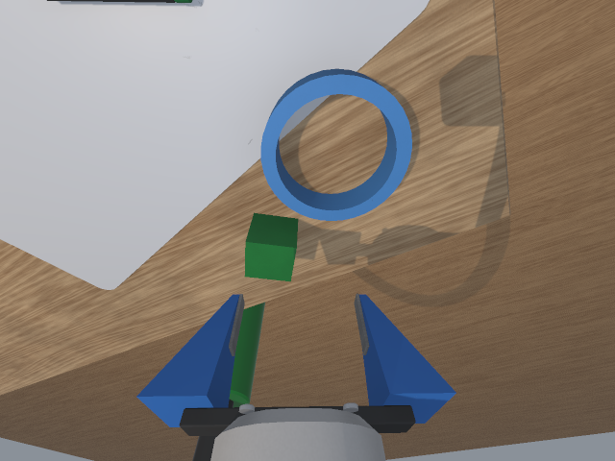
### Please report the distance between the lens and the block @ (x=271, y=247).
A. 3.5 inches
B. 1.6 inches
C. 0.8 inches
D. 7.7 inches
D

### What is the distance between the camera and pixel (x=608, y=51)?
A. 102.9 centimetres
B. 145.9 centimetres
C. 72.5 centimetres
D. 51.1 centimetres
C

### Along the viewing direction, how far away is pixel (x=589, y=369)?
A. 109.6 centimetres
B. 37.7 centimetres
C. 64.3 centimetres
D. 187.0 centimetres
D

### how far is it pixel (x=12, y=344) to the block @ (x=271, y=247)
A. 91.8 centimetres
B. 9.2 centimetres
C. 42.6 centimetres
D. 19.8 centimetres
C

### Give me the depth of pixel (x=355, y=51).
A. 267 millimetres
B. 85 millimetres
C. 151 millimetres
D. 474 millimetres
C

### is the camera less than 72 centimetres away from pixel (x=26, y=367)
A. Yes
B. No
A

